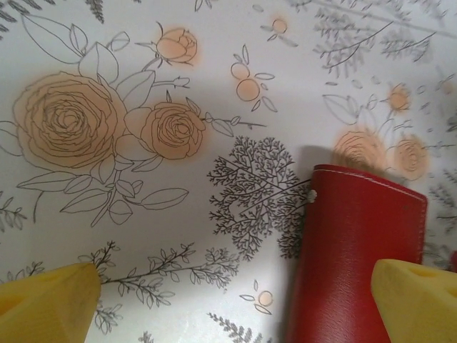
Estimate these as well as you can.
What's the sideways correction so the jaws line up with the card holder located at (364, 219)?
right: 2.4 in
The card holder: how far in front of the fingers, along the direction the hand points?
about 1.5 in
